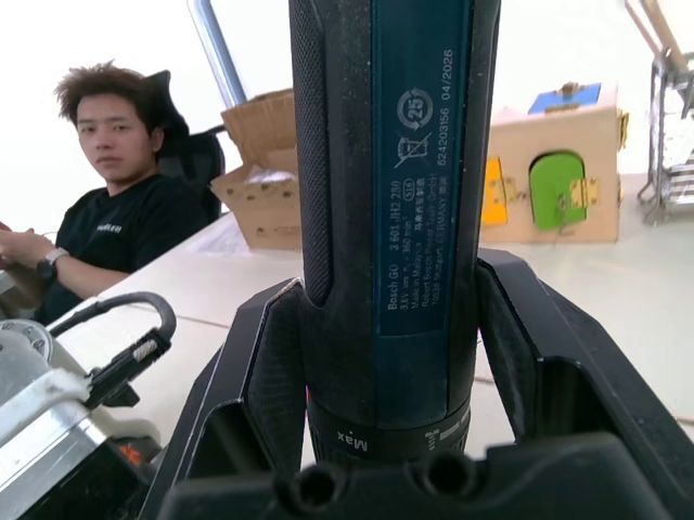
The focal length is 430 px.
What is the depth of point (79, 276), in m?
0.891
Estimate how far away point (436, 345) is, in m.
0.081
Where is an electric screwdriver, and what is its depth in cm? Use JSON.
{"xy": [394, 75], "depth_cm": 6.3}
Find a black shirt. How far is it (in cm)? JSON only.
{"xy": [119, 232], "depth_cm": 96.4}
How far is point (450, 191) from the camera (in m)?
0.070
